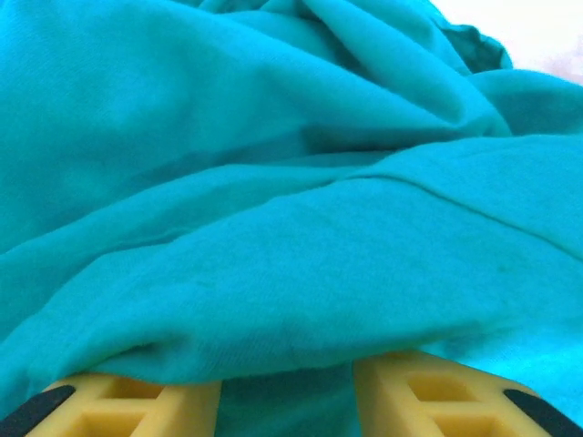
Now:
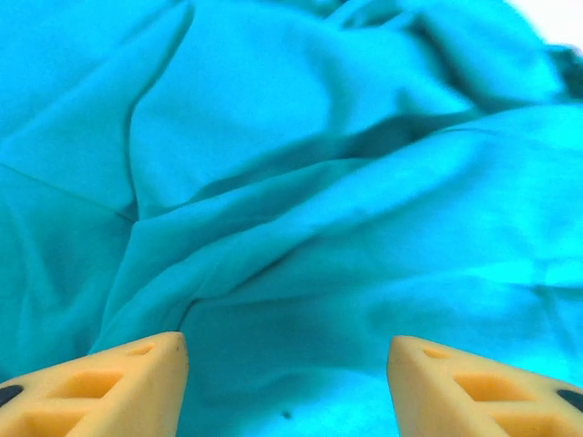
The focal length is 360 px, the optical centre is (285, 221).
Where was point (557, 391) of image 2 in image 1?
on the gripper
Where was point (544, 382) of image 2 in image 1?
on the gripper
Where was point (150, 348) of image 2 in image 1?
on the gripper
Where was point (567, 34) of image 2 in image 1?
[466, 20]
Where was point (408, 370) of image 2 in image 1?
on the gripper
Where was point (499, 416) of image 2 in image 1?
on the gripper
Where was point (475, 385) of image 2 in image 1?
on the gripper
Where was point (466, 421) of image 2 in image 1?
on the gripper
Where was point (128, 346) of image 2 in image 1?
on the gripper
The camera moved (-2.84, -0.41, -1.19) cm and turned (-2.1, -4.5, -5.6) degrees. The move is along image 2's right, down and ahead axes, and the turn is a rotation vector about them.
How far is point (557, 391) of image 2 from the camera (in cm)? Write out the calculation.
Match in image 1: it moves with the camera, so can't triangulate
Estimated depth ≈ 6.4 cm
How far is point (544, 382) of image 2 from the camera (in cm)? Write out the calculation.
Match in image 1: it moves with the camera, so can't triangulate
Estimated depth ≈ 6.7 cm
